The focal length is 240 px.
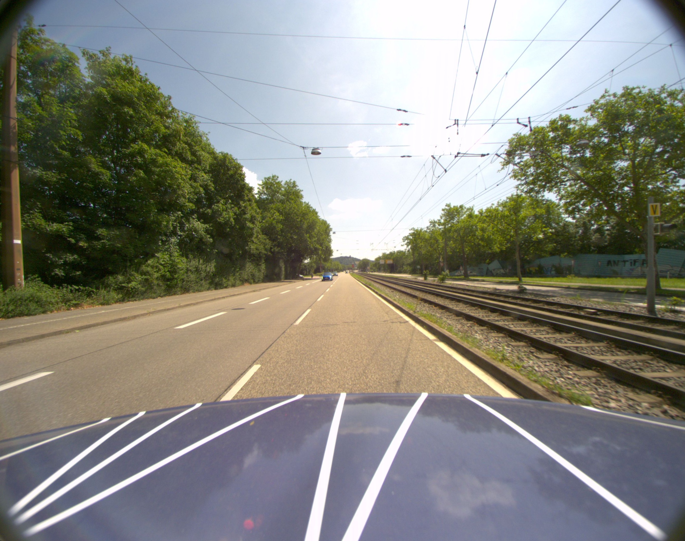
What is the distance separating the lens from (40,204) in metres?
11.5

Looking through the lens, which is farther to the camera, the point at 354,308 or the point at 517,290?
the point at 517,290

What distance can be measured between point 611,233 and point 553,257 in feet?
28.6

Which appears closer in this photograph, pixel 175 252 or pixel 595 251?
pixel 175 252

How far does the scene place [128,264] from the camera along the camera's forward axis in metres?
14.3

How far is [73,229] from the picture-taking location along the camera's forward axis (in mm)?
12571

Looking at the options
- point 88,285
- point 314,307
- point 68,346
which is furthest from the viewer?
point 88,285

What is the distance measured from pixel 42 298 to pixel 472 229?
3917 centimetres

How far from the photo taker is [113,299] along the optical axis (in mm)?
12341

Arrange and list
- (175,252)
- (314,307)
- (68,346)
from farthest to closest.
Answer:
(175,252) → (314,307) → (68,346)

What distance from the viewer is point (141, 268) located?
562 inches

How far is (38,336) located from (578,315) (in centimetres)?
1684

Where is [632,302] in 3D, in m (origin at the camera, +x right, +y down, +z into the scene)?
(13.61, 1.36, 11.35)

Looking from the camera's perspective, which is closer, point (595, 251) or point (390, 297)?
point (390, 297)

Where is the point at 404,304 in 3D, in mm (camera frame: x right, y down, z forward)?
(2663, 1354, 10532)

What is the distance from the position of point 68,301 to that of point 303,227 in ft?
103

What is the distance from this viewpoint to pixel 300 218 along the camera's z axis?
131 ft

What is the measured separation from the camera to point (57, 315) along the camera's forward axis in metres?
9.95

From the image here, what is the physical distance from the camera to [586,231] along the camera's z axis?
145 ft

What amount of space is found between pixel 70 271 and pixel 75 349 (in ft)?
31.6

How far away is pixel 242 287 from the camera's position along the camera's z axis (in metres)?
25.3

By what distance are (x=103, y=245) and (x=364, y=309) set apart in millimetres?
14085

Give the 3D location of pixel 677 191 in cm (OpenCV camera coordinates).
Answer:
(2369, -576, 1707)
